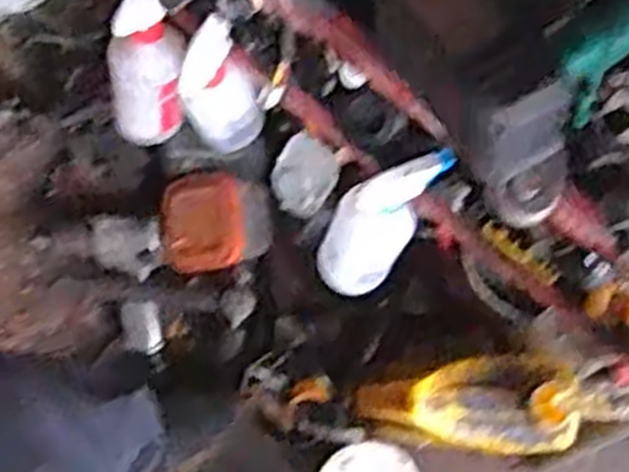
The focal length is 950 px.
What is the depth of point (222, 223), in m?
1.179
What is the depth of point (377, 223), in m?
0.879
